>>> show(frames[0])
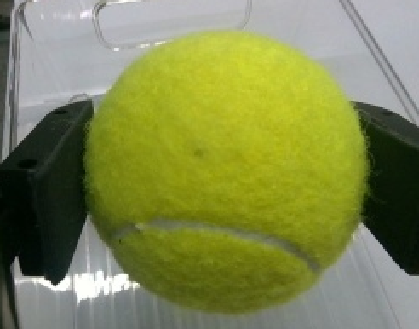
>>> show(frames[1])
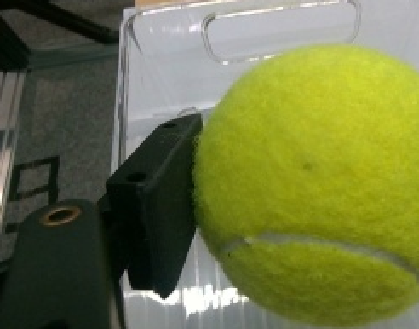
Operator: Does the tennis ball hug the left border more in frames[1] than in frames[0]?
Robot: No.
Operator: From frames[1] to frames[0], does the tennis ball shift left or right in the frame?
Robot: Left.
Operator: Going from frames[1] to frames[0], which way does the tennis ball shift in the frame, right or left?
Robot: Left.
